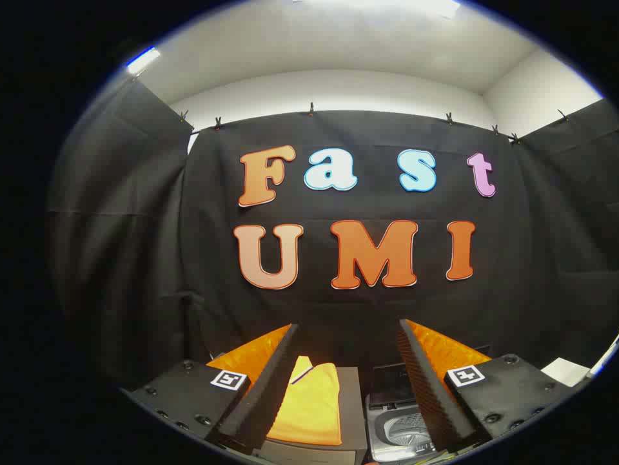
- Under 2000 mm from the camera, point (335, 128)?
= yes
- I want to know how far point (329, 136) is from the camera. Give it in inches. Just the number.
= 37.7
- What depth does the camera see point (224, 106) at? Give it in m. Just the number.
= 1.089
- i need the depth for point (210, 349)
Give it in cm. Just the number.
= 82.5
